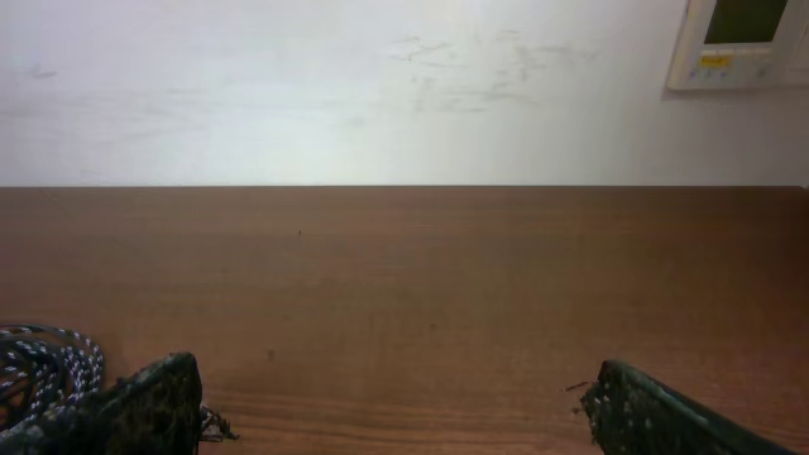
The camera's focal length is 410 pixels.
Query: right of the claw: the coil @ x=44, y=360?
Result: no
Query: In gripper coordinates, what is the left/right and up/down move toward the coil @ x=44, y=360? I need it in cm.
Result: left: 27.6 centimetres, down: 15.4 centimetres
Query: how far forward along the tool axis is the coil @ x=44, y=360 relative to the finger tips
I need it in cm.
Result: 16.8 centimetres
